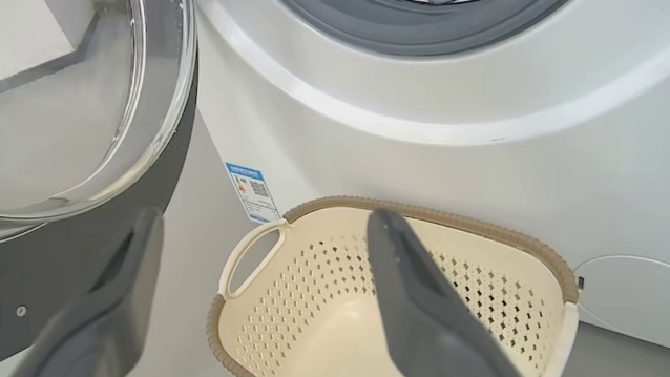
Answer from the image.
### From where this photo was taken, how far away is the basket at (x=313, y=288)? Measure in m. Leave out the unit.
0.587

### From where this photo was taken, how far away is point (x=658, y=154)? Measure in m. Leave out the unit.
0.372

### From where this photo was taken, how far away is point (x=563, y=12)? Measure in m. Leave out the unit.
0.355

